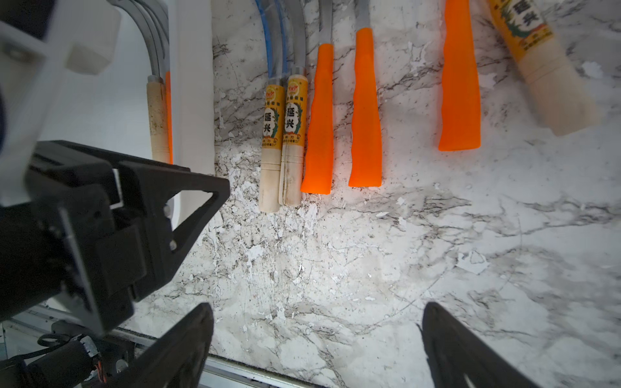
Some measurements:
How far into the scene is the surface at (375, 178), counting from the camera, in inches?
Depth: 8.3 in.
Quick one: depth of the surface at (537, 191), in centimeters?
18.5 cm from the camera.
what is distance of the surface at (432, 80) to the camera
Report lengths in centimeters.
Maybe 20.4 cm.
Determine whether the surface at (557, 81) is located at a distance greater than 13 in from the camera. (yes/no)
No.
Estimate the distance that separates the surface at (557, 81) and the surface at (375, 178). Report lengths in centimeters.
It's about 14.1 cm.
